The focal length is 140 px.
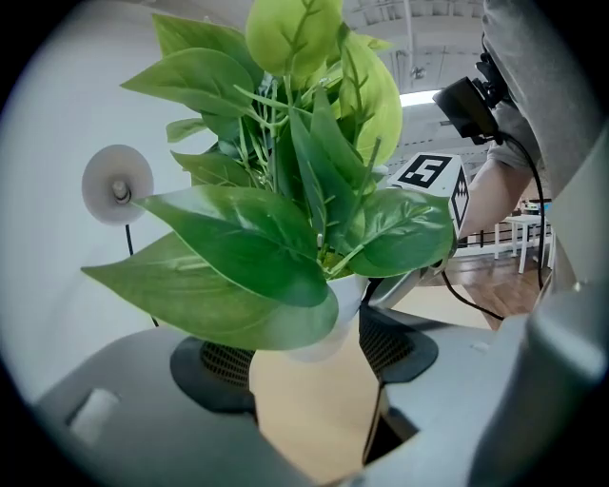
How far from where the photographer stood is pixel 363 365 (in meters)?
0.22

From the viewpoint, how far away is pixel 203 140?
0.54 meters

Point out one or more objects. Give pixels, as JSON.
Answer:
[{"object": "broad drooping leaf", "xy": [228, 277]}]

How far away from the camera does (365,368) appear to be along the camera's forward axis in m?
0.21
